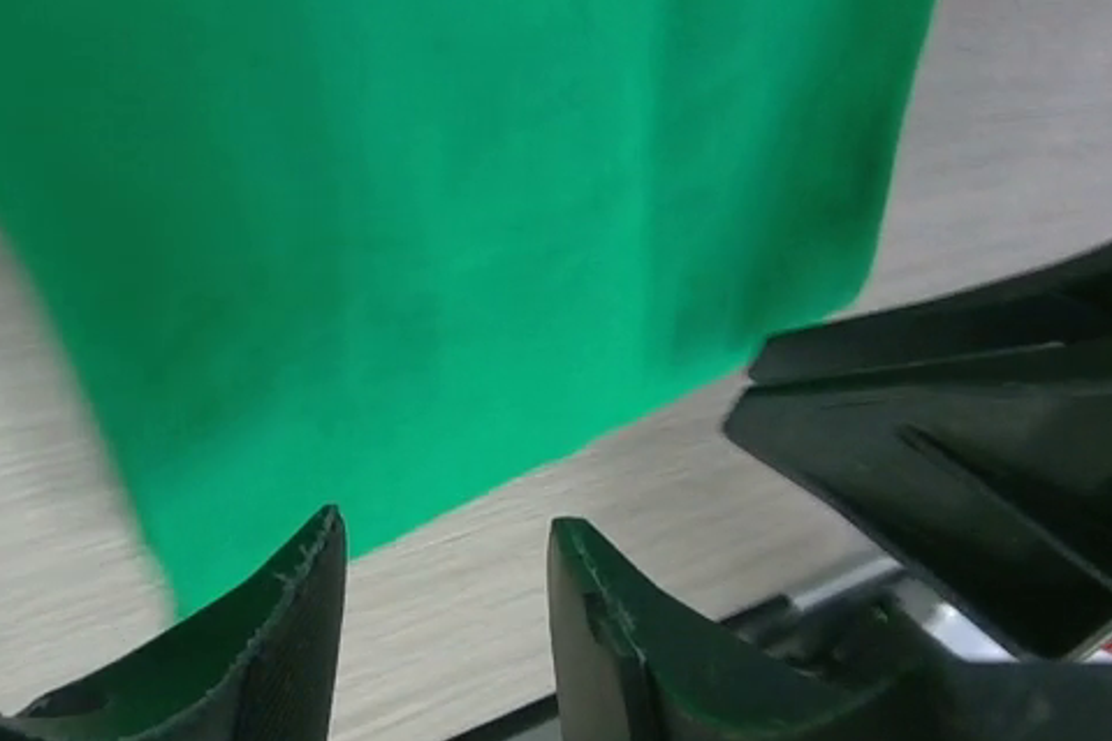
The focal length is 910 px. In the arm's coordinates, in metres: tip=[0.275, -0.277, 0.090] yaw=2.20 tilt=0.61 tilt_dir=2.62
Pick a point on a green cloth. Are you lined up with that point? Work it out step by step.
Green cloth: pixel (394, 165)
Spot straight below the gripper: (276, 325)
Gap right in the picture: about 0.030 m
Gap up in the picture: about 0.030 m
Picture right, in the arm's axes = (cos(yaw), sin(yaw)) = (cos(2.20), sin(2.20)) = (-0.589, 0.808)
Picture up, in the arm's axes = (-sin(yaw), cos(yaw)) = (-0.808, -0.589)
Move = gap right * picture right + gap up * picture up = 0.030 * (-0.589, 0.808) + 0.030 * (-0.808, -0.589) = (-0.042, 0.007) m
Goal = tip + move = (0.275, -0.277) + (-0.042, 0.007) = (0.233, -0.270) m
Length of the move = sqrt((-0.042)^2 + 0.007^2) = 0.043 m
Lined up (within 0.02 m)? 0.043 >= 0.02, so no
